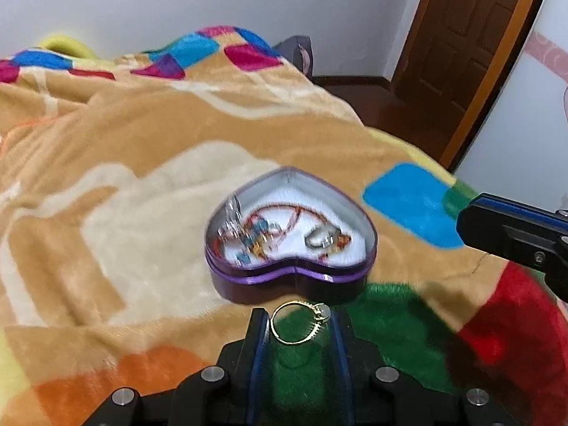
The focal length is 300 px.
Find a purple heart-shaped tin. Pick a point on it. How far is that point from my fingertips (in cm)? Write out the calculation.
Where the fingertips would meet: pixel (300, 320), depth ≈ 13.1 cm
Purple heart-shaped tin: pixel (291, 277), depth ≈ 16.5 cm
Ahead = object depth - fingertip depth = 16.5 - 13.1 = 3.4 cm
Right of the fingertips ≈ -0.5 cm
Down from the fingertips ≈ -1.6 cm
Distance = sqrt(ahead^2 + right^2 + down^2) = sqrt(3.4^2 + (-0.5)^2 + (-1.6)^2) = 3.8 cm
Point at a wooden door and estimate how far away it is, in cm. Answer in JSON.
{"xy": [471, 20], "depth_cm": 119.2}
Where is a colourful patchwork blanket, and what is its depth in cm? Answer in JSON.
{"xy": [105, 200], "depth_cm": 20.0}
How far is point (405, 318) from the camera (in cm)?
17.4
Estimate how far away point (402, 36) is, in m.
1.658
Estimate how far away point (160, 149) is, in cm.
23.1
